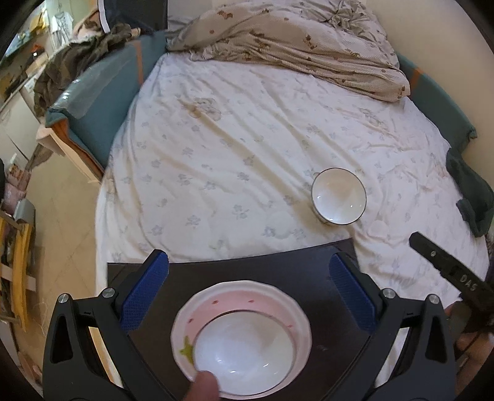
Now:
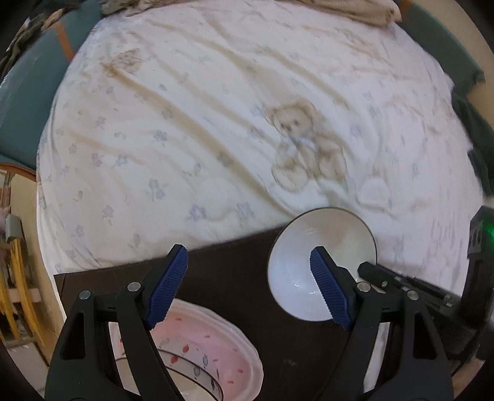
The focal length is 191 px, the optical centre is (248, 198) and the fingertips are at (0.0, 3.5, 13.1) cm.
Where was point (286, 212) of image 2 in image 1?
[324, 238]
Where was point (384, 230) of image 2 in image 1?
[384, 253]
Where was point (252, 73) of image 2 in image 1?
[306, 145]
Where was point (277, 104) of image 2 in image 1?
[321, 170]
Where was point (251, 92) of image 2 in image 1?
[304, 158]
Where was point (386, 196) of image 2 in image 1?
[386, 232]
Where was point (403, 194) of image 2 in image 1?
[398, 231]
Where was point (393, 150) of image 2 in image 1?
[392, 203]
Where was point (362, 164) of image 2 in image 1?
[371, 211]
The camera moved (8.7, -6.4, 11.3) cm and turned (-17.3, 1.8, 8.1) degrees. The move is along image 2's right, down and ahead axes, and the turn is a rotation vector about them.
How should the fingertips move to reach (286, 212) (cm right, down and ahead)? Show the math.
Same point in image 1: (324, 238)
Lens distortion: too large to triangulate
Depth by eye ~ 22.0 cm
Right of the camera = (x - centre x) * depth / focal length = (286 - 248) * 22.0 / 191 = 4.4 cm
Down from the camera = (y - centre y) * depth / focal length = (212 - 198) * 22.0 / 191 = 1.6 cm
From the fingertips = (right, down, depth) - fingertips = (4.4, 1.6, 22.0) - (0.0, 3.5, 13.1) = (4.4, -1.9, 8.9) cm
Between the fingers? no
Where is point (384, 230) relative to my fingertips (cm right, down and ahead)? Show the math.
Same point in image 1: (384, 253)
Lens distortion: too large to triangulate
Depth by eye ~ 20.2 cm
Right of the camera ~ 18.0 cm
Down from the camera ~ 4.2 cm
From the fingertips = (right, down, depth) - fingertips = (18.0, 4.2, 20.2) - (0.0, 3.5, 13.1) = (18.0, 0.7, 7.1) cm
Between the fingers? no
